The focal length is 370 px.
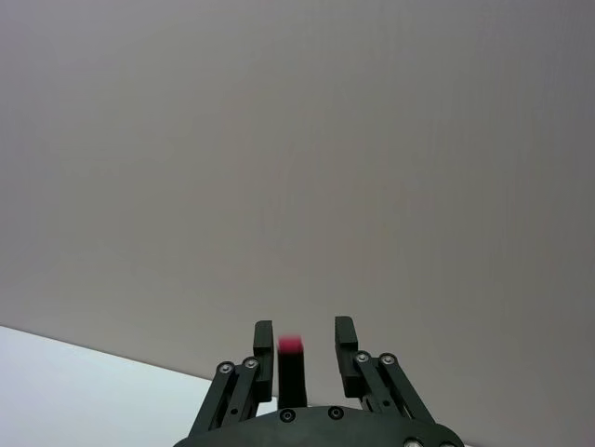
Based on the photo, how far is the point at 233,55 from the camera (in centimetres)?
31.8

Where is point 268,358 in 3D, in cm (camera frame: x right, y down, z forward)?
(-1.0, 5.2, 14.3)

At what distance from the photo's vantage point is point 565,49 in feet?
0.779

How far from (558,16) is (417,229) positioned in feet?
0.555

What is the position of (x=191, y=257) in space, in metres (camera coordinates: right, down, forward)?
(-0.112, 0.036, 0.397)

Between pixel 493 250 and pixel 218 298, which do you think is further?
pixel 218 298

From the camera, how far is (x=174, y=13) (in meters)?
0.327

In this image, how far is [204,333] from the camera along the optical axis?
42.1 cm

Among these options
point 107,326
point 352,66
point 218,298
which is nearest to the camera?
point 352,66

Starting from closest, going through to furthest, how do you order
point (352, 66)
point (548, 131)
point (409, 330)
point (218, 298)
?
point (548, 131) < point (352, 66) < point (409, 330) < point (218, 298)

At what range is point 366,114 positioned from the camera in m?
0.293

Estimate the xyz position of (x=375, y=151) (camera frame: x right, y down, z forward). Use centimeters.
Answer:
(6.5, -5.9, 29.9)

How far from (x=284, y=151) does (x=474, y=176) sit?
157 mm

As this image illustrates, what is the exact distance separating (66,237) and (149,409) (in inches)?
9.14

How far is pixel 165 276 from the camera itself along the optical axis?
16.45 inches

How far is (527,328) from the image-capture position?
0.966 ft

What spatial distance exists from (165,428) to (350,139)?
332mm

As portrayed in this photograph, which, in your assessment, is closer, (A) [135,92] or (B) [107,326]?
(A) [135,92]

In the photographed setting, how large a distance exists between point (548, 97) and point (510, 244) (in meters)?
0.108

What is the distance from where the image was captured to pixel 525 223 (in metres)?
0.274

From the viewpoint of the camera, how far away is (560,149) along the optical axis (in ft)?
0.832

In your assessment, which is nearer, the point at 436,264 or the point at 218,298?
the point at 436,264

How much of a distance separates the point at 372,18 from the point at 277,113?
0.342ft
